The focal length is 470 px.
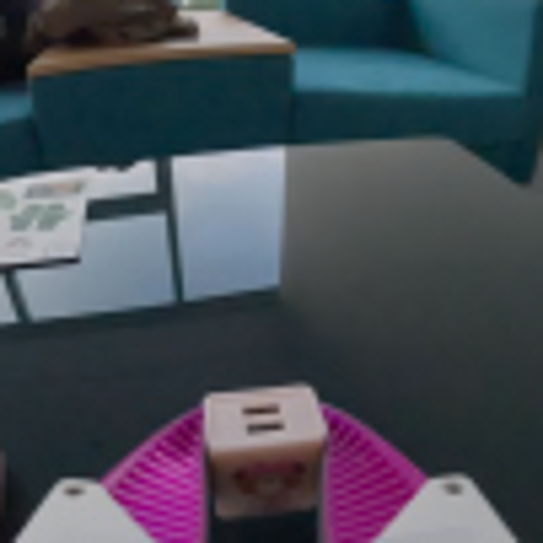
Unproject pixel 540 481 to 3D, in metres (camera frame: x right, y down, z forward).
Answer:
(0.133, 0.108, 0.187)

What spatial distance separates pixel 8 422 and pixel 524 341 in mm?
305

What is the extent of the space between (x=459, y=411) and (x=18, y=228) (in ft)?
1.159

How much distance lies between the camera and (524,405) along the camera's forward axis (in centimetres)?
22.8

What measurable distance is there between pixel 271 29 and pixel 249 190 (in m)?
1.088

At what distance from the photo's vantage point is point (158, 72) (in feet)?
2.289

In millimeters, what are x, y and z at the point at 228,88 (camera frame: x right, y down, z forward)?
(-71, -305, 745)

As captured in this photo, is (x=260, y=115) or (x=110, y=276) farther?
(x=260, y=115)

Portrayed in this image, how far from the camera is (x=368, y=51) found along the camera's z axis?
48.27 inches

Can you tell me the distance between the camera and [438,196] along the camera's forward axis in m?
0.424

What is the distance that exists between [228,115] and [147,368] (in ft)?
2.009

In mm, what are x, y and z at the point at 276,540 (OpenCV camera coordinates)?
(3, 113, 173)

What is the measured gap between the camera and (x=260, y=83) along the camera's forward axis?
2.474ft

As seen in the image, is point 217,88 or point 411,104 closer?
point 217,88

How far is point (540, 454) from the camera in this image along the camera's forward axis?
0.200m

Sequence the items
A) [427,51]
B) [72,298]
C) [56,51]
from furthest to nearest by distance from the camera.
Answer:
1. [427,51]
2. [56,51]
3. [72,298]

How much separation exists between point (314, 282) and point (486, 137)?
0.856 meters

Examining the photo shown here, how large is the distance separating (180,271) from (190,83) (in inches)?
20.11

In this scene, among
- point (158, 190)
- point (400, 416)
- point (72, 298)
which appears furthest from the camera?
point (158, 190)

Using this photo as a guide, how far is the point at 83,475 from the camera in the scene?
0.627 ft

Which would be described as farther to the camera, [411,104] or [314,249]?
[411,104]

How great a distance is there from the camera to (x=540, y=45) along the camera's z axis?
87.5 centimetres

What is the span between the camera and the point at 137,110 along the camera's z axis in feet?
2.372
